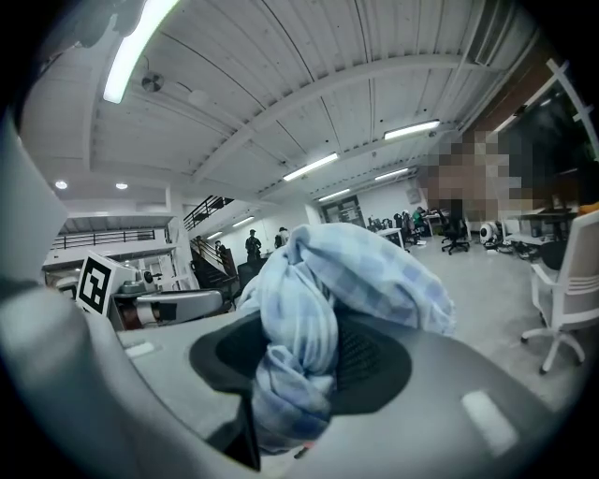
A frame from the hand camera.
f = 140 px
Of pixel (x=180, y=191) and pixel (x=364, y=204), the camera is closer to pixel (x=180, y=191).
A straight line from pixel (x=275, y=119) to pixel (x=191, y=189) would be 213 centimeters long.
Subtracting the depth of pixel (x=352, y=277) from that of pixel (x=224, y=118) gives 141 centimeters.
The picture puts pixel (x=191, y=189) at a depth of 238 centimeters.
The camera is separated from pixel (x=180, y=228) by 184 centimeters.
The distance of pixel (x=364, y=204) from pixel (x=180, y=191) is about 530 centimeters.
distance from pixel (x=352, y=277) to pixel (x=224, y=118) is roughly 251 centimeters
